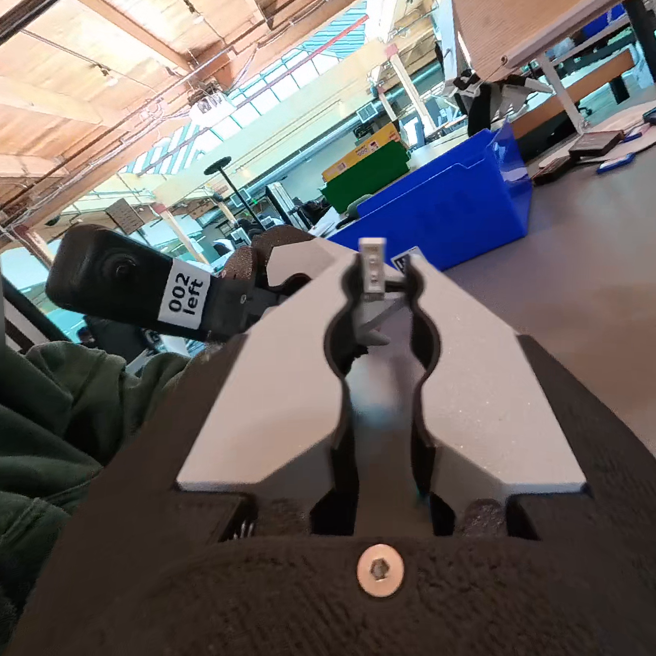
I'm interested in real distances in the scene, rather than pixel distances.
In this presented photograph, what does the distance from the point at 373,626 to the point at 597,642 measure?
2.5 centimetres

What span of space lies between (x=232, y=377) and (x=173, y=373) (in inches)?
12.97

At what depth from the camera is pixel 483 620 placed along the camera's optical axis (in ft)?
0.154

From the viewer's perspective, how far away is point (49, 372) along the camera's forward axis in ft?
1.209

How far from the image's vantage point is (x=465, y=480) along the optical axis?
67 mm

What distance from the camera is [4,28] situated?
3027 millimetres

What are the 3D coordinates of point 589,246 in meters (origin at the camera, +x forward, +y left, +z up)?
(0.291, -0.212, 0.066)

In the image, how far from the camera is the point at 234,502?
0.067m

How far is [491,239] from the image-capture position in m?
0.405

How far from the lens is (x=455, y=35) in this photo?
0.786 meters

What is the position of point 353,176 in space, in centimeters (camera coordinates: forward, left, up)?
(119.2, -8.6, 47.3)

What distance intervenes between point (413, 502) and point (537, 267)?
0.227 m

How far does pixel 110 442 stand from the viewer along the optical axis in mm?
359

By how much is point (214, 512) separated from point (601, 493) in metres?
0.060

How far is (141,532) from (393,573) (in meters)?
0.037

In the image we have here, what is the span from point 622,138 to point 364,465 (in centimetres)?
49.5

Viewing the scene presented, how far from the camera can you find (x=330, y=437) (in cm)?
7.4

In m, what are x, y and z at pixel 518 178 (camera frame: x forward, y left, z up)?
(0.435, -0.229, 0.181)
